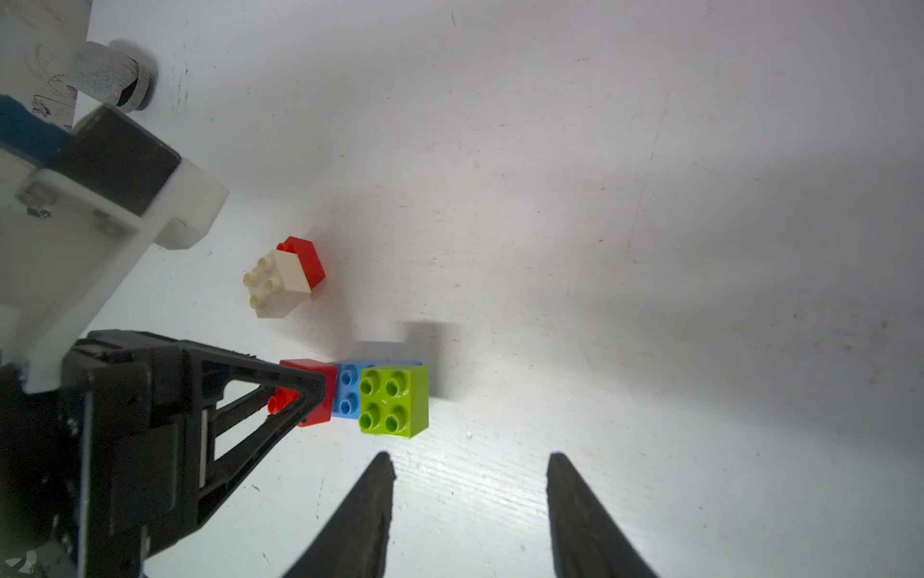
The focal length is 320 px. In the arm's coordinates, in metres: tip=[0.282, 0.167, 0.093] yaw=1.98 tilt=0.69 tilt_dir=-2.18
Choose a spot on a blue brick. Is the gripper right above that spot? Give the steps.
Blue brick: at (351, 368)
Going straight down, the gripper lands at: (528, 406)
Gap right in the image ~ -0.106 m
Gap up in the image ~ 0.015 m
Image right, in the arm's axes = (cos(yaw), sin(yaw)) = (cos(1.98), sin(1.98)) = (-0.398, 0.917)
Image up, in the arm's axes = (-sin(yaw), cos(yaw)) = (-0.917, -0.398)
Move = gap right * image right + gap up * image up = -0.106 * (-0.398, 0.917) + 0.015 * (-0.917, -0.398) = (0.028, -0.103) m
New position = tip + move = (0.282, 0.167) + (0.028, -0.103) = (0.310, 0.064) m
Length of the move = sqrt(0.028**2 + (-0.103)**2) = 0.107 m
Lined up (within 0.02 m)? 0.107 >= 0.02, so no
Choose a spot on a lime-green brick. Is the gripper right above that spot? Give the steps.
Lime-green brick: at (392, 386)
Going straight down, the gripper lands at: (528, 406)
Gap right in the image ~ -0.065 m
Gap up in the image ~ 0.010 m
Image right, in the arm's axes = (cos(yaw), sin(yaw)) = (cos(1.98), sin(1.98)) = (-0.398, 0.917)
Image up, in the arm's axes = (-sin(yaw), cos(yaw)) = (-0.917, -0.398)
Move = gap right * image right + gap up * image up = -0.065 * (-0.398, 0.917) + 0.010 * (-0.917, -0.398) = (0.017, -0.064) m
New position = tip + move = (0.282, 0.167) + (0.017, -0.064) = (0.299, 0.103) m
Length of the move = sqrt(0.017**2 + (-0.064)**2) = 0.066 m
Lined up (within 0.02 m)? 0.066 >= 0.02, so no
